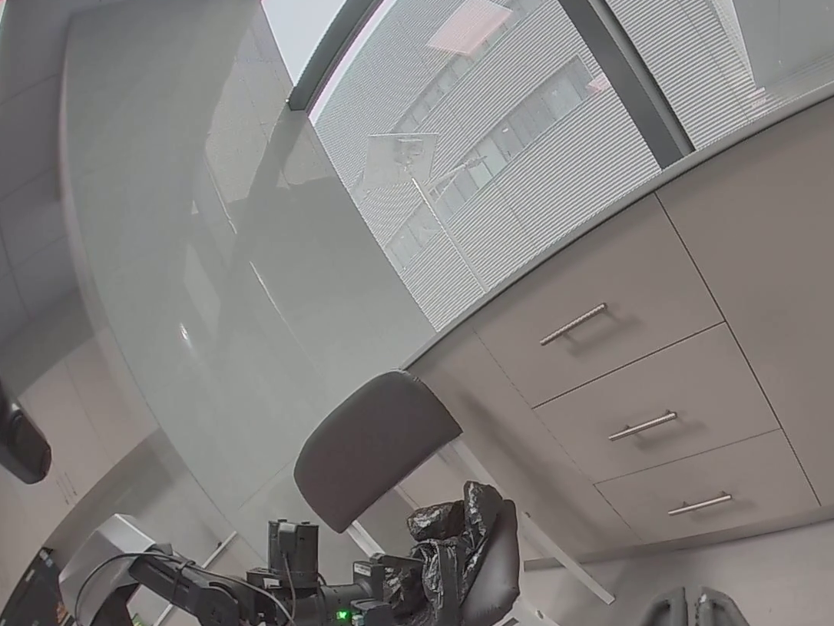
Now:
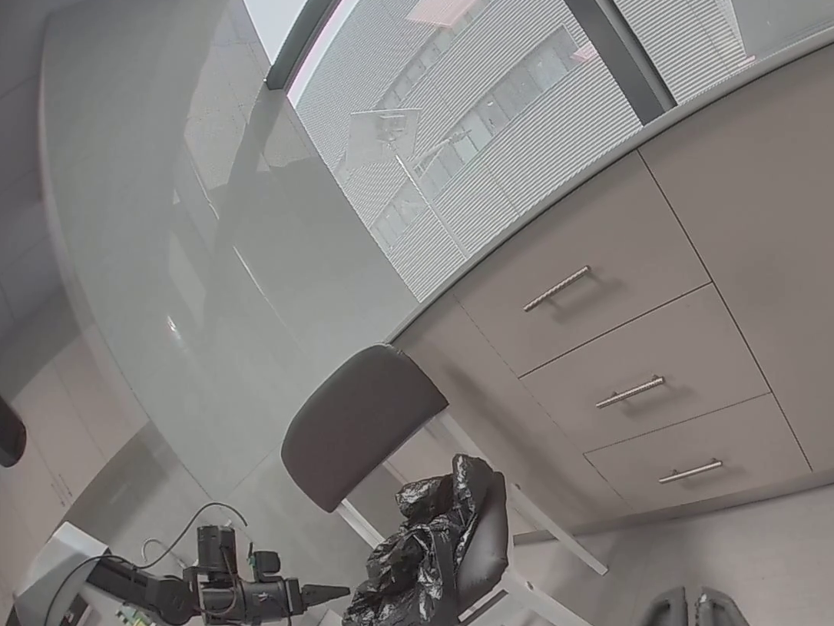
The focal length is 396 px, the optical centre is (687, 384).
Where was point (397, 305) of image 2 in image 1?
[412, 330]
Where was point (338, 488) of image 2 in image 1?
[349, 509]
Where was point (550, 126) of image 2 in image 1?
[567, 160]
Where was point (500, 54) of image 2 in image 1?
[519, 88]
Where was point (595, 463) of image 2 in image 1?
[605, 493]
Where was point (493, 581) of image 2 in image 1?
[504, 609]
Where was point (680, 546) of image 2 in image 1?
[687, 576]
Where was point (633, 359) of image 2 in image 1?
[646, 393]
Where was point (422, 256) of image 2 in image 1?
[437, 280]
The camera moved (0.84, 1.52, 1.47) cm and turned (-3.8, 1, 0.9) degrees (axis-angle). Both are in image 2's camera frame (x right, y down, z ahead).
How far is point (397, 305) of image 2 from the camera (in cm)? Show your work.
In image 1: (412, 330)
Lens distortion: too large to triangulate
Depth: about 131.2 cm
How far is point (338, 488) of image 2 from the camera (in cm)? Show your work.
In image 1: (349, 509)
Lens distortion: too large to triangulate
Depth: about 65.5 cm
